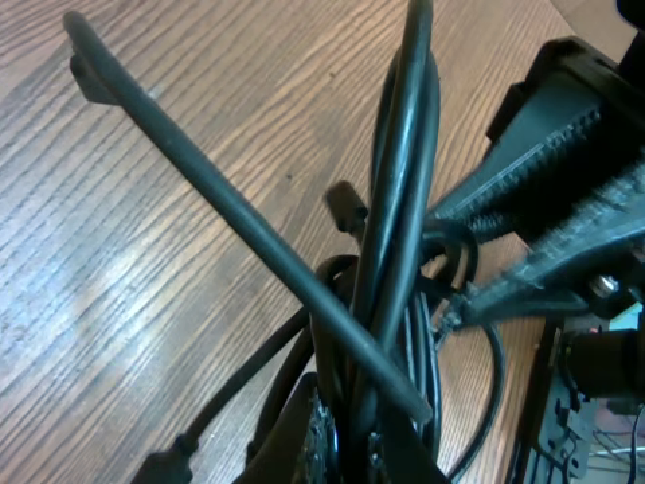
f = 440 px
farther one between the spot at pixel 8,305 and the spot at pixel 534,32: spot at pixel 534,32
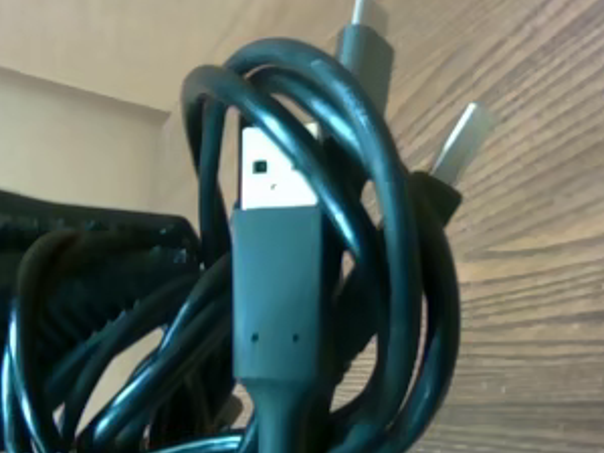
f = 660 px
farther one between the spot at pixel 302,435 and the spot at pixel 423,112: spot at pixel 423,112
